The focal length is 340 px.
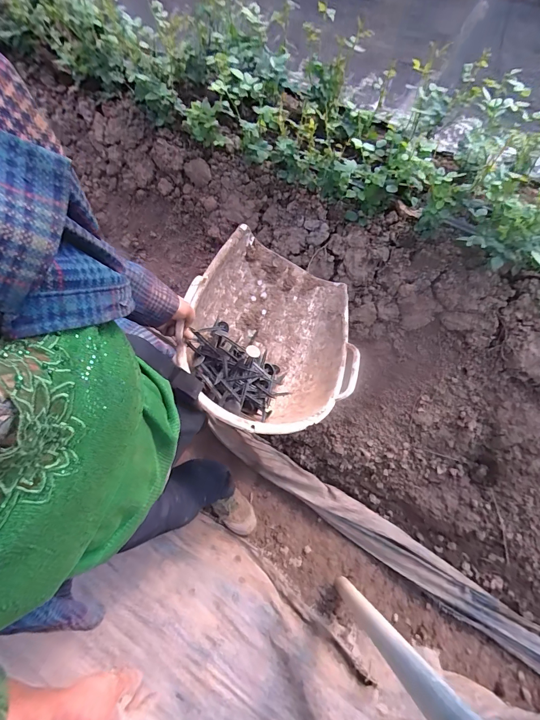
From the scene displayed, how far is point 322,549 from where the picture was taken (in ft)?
3.693

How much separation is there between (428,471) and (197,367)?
0.783m

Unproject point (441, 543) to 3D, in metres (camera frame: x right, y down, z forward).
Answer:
(0.554, 0.590, 1.091)

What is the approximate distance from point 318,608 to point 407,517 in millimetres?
396

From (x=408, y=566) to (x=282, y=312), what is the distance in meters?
0.905

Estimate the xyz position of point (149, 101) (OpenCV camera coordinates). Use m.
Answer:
(-0.370, -0.793, 1.036)

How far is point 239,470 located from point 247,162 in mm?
1019

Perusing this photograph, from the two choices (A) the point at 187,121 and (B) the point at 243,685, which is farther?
(A) the point at 187,121

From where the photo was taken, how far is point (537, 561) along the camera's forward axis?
0.986 m

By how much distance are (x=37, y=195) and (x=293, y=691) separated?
1.139 metres

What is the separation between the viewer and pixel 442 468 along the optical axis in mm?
1037

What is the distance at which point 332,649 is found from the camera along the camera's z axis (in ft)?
3.044

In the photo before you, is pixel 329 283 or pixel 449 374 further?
pixel 449 374

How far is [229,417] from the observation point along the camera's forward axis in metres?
0.661

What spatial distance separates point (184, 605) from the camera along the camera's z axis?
0.920 metres

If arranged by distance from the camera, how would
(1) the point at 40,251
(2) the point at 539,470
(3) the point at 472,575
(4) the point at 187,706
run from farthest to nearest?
(3) the point at 472,575 → (2) the point at 539,470 → (4) the point at 187,706 → (1) the point at 40,251

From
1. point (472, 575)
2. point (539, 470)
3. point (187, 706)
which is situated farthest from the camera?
point (472, 575)

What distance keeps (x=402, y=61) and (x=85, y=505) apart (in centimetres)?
211.6

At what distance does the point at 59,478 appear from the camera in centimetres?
21.7

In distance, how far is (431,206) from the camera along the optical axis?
87.4 centimetres

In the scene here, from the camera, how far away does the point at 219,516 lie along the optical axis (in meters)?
1.112

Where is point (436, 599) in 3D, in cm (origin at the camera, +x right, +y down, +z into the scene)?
(53.1, 76.5, 108.2)
